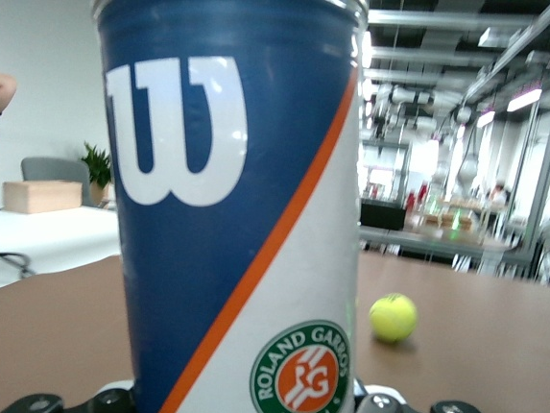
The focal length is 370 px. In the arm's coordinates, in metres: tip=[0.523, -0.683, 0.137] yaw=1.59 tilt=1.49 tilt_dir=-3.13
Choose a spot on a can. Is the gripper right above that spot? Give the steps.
Can: at (233, 103)
Going straight down, the gripper lands: below the image
Offset right in the image ≈ -0.009 m
Offset up in the image ≈ -0.080 m (measured in the arm's xy plane; from this camera angle, the point appears above the landing spot)
Image right, in the arm's axes = (cos(yaw), sin(yaw)) = (cos(1.59), sin(1.59)) = (-0.019, 1.000)
Image up, in the arm's axes = (-sin(yaw), cos(yaw)) = (-1.000, -0.019)
Move = offset right × image right + offset up × image up = -0.009 × (-0.019, 1.000) + (-0.080) × (-1.000, -0.019) = (0.080, -0.007) m
Goal = tip + move = (0.523, -0.683) + (0.080, -0.007) = (0.603, -0.690) m
Length of the move = √(0.080² + (-0.007)²) = 0.080 m
Lined up (within 0.02 m)? 0.080 ≥ 0.02, so no
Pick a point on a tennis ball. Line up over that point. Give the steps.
Tennis ball: at (394, 316)
Going straight down, the gripper lands: below the image
Offset right in the image ≈ 0.183 m
Offset up in the image ≈ 0.355 m
Image right, in the arm's axes = (cos(yaw), sin(yaw)) = (cos(1.59), sin(1.59)) = (-0.019, 1.000)
Image up, in the arm's axes = (-sin(yaw), cos(yaw)) = (-1.000, -0.019)
Move = offset right × image right + offset up × image up = 0.183 × (-0.019, 1.000) + 0.355 × (-1.000, -0.019) = (-0.358, 0.176) m
Goal = tip + move = (0.523, -0.683) + (-0.358, 0.176) = (0.165, -0.507) m
Length of the move = √((-0.358)² + 0.176²) = 0.399 m
Lined up before the move (within 0.02 m)? 0.399 ≥ 0.02, so no
